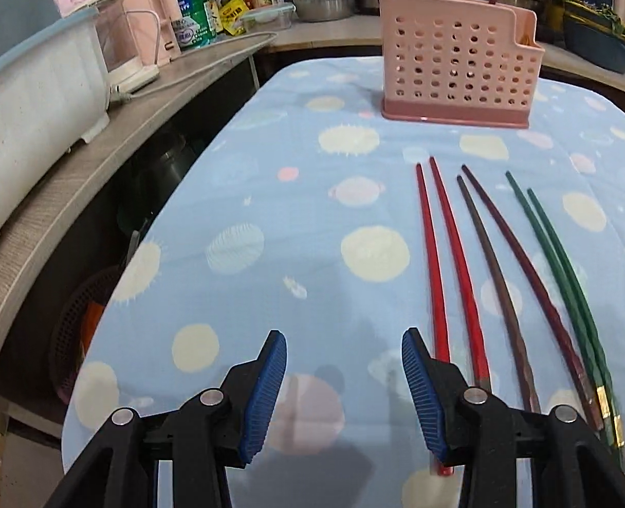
Input: Quick one: the pink holder located at (455, 69) nearer the lens than the point at (171, 290)? True or false?
Output: false
Input: whether the red chopsticks located at (457, 254) is farther from the viewer than the shelf located at (85, 167)
True or false?
Output: false
Input: distance camera the desk located at (260, 167)
(in centimetres) Just the number.
Output: 29
